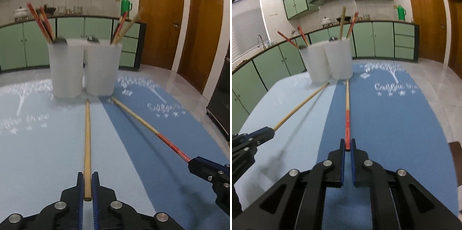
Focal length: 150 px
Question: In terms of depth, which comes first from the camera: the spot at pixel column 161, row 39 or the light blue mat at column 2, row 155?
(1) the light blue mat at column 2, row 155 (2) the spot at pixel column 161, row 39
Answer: (1)

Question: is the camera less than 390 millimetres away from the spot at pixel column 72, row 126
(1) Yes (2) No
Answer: (1)

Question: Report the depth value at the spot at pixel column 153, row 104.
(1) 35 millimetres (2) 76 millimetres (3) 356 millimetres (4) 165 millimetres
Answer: (3)

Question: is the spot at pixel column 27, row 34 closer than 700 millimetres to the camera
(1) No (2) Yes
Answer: (1)

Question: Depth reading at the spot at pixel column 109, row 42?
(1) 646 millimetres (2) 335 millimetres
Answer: (2)

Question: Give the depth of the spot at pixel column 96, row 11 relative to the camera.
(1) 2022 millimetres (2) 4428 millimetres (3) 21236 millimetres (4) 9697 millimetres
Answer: (1)

